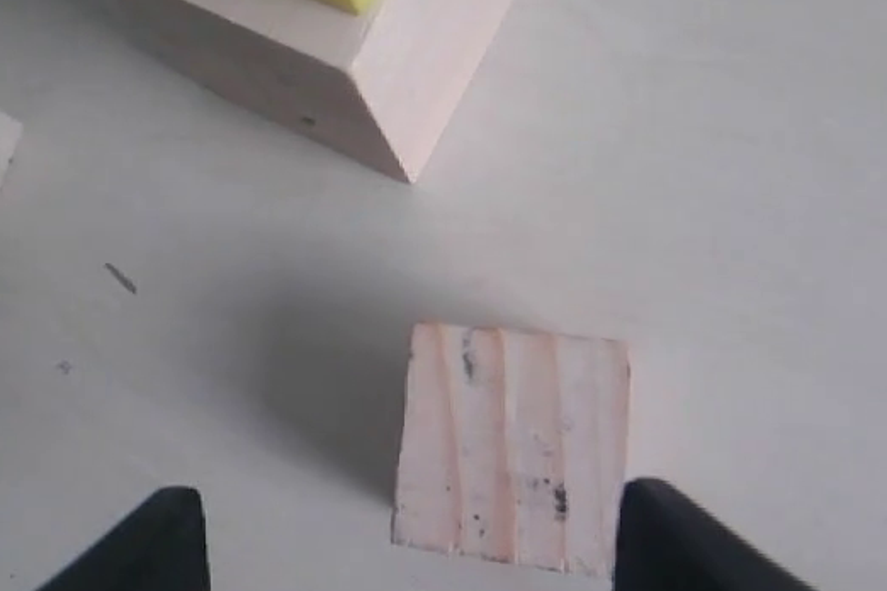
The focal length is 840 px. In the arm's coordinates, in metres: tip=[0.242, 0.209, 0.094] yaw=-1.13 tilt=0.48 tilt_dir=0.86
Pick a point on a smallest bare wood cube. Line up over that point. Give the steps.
Smallest bare wood cube: at (515, 416)
Where the gripper would land: (463, 487)
Gap right in the image ≈ 0.011 m
Gap up in the image ≈ 0.016 m
Image right, in the arm's axes = (cos(yaw), sin(yaw)) = (cos(-1.13), sin(-1.13)) = (0.427, -0.904)
Image up, in the arm's axes = (-sin(yaw), cos(yaw)) = (0.904, 0.427)
Move = gap right * image right + gap up * image up = 0.011 * (0.427, -0.904) + 0.016 * (0.904, 0.427) = (0.019, -0.003) m
Target = tip + move = (0.242, 0.209) + (0.019, -0.003) = (0.261, 0.206) m
Distance to move = sqrt(0.019^2 + (-0.003)^2) = 0.019 m
Lined up before moving (within 0.02 m)? 0.019 < 0.02, so yes
